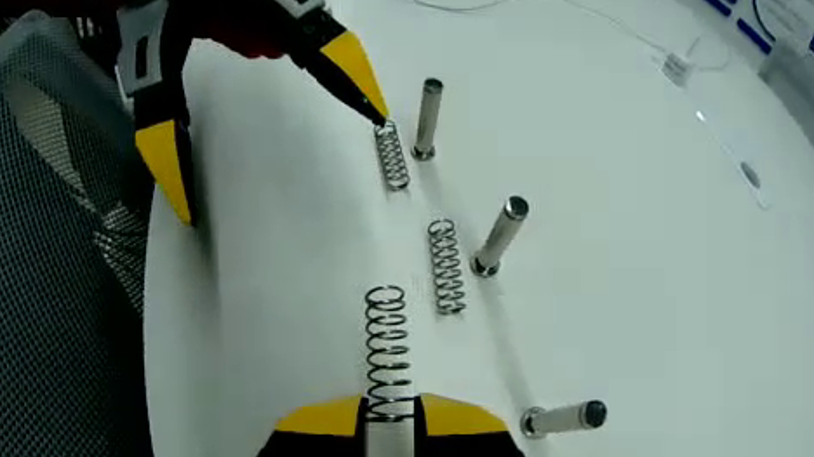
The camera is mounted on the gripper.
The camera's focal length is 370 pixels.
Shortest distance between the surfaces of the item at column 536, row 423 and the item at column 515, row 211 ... 76 mm
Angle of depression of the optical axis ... 58°
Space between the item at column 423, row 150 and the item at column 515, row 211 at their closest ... 77 mm
